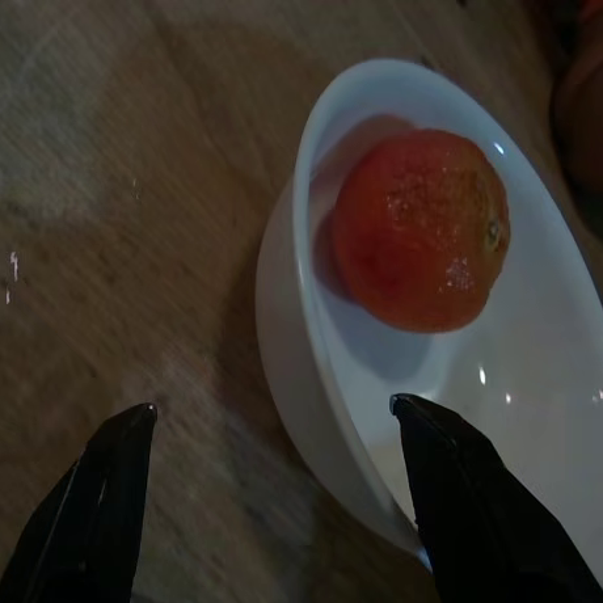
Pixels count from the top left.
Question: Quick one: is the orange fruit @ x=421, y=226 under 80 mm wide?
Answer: yes

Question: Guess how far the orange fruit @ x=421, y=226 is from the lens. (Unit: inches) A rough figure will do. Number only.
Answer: 6

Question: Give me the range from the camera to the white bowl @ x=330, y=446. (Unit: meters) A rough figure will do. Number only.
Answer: 0.11

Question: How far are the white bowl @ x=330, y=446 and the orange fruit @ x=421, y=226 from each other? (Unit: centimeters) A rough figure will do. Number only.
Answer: 7

